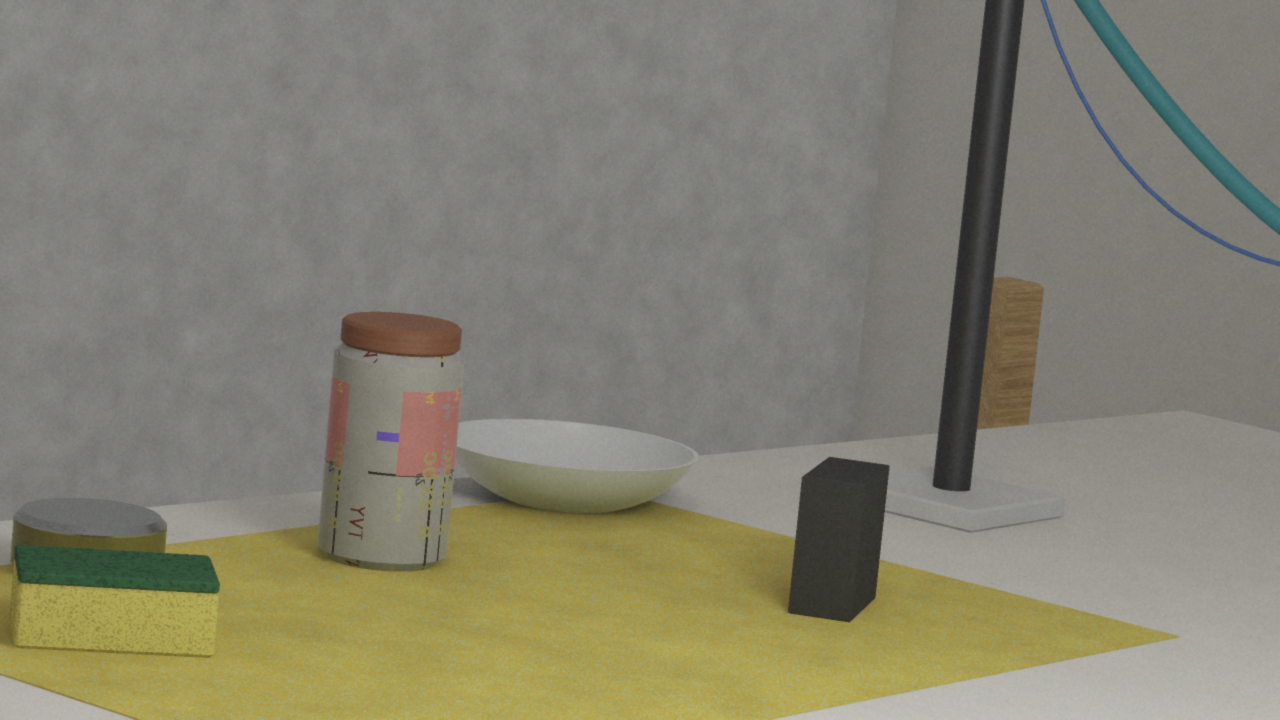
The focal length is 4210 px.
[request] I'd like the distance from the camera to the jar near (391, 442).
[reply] 2.41 metres
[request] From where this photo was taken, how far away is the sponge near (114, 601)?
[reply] 2.16 metres
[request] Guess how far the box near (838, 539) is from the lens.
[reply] 2.41 metres
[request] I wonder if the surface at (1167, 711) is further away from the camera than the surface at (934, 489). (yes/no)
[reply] no
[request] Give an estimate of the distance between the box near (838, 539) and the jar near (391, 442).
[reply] 0.26 metres
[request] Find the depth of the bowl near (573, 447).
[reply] 2.76 metres
